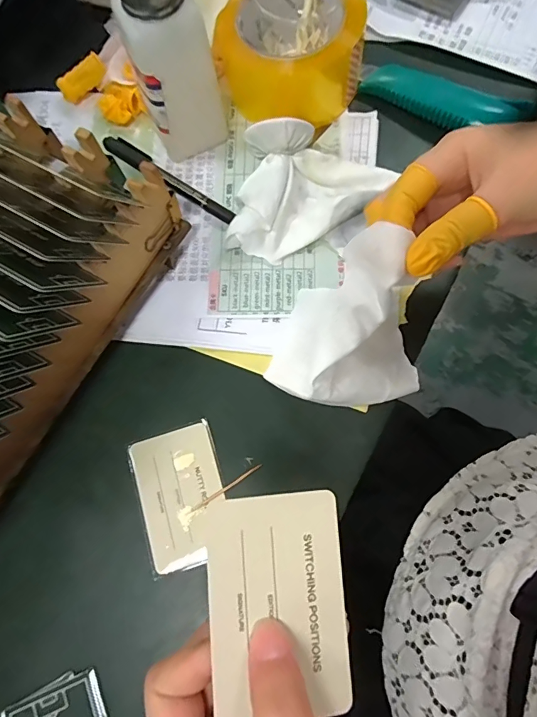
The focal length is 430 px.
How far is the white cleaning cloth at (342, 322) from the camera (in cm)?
26.1
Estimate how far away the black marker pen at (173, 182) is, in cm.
34.5
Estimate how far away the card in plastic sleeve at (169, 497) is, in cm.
28.6
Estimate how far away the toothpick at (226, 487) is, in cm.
28.5
